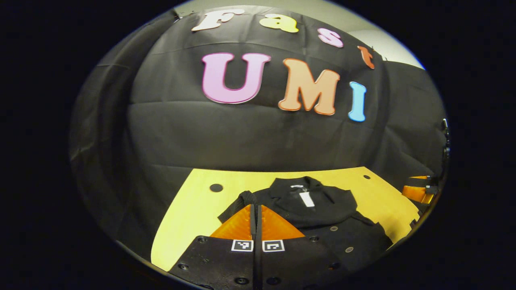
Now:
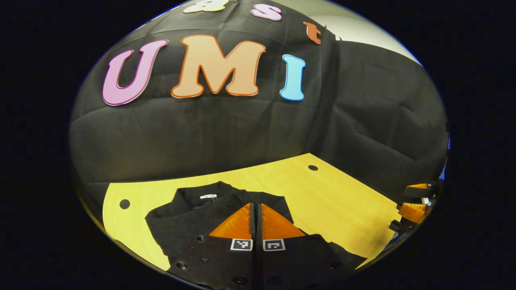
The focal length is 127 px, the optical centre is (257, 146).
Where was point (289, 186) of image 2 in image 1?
[349, 187]
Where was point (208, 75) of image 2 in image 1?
[304, 96]
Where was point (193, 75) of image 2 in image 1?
[294, 94]
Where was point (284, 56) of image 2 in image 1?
[351, 83]
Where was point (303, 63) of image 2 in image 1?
[364, 89]
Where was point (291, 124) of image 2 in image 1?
[354, 140]
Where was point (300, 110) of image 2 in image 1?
[361, 129]
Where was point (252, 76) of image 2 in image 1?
[332, 100]
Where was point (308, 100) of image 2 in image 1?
[368, 121]
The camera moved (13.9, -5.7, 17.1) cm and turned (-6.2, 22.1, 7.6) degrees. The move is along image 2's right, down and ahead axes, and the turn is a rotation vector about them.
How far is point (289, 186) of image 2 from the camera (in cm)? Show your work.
Same point in image 1: (349, 187)
Lens distortion: too large to triangulate
Depth ≈ 46.1 cm
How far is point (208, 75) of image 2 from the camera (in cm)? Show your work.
Same point in image 1: (304, 96)
Lens distortion: too large to triangulate
Depth ≈ 35.1 cm
